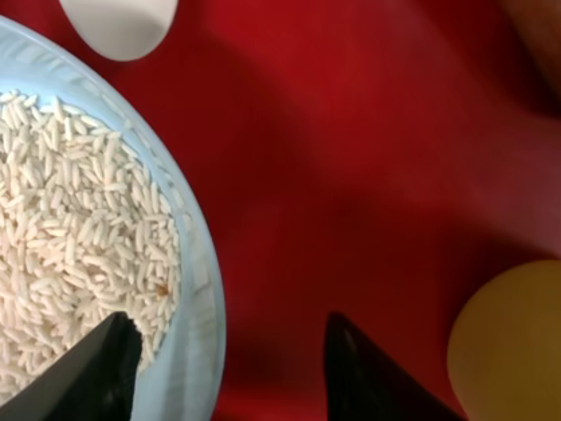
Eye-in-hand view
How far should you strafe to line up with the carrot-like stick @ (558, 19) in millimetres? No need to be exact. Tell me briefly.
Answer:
Close to 78 millimetres to the right.
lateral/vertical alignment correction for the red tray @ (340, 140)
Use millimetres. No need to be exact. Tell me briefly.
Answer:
31 millimetres to the right and 29 millimetres up.
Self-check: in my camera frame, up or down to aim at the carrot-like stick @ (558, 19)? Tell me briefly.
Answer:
Head up to aim at the carrot-like stick @ (558, 19).
